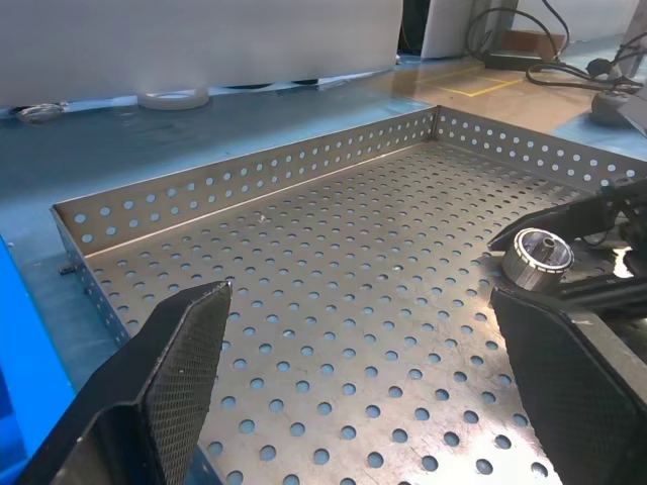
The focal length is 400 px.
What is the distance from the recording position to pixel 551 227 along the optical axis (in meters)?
0.255

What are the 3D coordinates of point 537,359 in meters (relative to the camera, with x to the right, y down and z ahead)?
(0.045, 0.023, 0.083)

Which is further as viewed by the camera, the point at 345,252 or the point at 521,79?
the point at 521,79

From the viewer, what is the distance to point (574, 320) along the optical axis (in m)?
0.075

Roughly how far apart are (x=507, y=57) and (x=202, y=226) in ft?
2.687

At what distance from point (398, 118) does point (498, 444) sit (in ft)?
1.085

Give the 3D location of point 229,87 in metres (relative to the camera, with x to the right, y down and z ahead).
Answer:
(-0.149, -0.256, 0.634)

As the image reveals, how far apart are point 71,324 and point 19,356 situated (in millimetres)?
79

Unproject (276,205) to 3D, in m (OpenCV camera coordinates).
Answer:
(-0.037, -0.033, 0.317)

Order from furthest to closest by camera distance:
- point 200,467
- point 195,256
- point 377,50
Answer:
point 377,50, point 195,256, point 200,467

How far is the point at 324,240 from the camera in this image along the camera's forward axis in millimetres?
276

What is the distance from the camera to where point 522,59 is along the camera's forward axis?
32.47 inches

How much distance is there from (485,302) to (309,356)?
109 mm

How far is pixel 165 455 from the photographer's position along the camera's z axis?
66mm

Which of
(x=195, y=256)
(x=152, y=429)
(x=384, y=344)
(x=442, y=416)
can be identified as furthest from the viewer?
(x=195, y=256)

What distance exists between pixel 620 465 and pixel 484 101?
64.5 cm

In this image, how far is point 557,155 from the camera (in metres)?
0.372

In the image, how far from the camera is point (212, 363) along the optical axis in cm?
9.1

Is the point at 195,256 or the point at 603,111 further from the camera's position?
the point at 603,111

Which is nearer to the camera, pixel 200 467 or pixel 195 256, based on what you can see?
pixel 200 467

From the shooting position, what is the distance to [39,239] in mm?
273

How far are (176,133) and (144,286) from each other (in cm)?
27.7

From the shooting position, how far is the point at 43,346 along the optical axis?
0.135 metres
